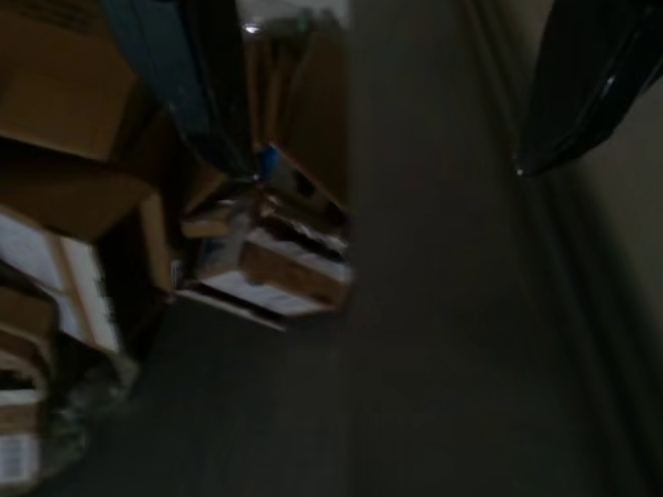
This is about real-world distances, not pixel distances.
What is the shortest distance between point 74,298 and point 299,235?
0.294 m

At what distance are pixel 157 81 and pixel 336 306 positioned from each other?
0.717 m

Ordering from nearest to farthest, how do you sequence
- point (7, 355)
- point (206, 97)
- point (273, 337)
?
point (206, 97) → point (7, 355) → point (273, 337)

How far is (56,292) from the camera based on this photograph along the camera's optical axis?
0.657 m

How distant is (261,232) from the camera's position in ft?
2.300

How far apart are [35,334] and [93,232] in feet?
0.561

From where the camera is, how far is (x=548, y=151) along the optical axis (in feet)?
0.318

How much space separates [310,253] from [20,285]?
375 mm

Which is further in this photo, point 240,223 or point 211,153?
point 240,223

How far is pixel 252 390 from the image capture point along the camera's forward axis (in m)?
0.873

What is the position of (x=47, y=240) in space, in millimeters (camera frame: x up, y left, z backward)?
(9, 318, -589)

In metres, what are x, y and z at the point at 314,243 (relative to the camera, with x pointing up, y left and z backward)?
(0.008, 0.024, -0.745)

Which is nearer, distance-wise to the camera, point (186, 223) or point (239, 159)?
point (239, 159)

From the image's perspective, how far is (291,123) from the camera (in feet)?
2.320

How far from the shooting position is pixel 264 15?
0.823 metres

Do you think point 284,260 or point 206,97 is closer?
point 206,97

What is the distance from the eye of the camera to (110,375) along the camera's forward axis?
1.017m

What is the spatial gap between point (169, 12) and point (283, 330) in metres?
0.831

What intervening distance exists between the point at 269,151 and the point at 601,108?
2.090 feet

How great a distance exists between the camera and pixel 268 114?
0.713 metres

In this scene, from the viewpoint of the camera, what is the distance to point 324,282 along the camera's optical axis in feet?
2.501

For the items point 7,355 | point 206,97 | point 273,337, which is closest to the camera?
point 206,97

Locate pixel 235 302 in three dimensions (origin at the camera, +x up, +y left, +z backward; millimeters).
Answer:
(-81, 143, -786)
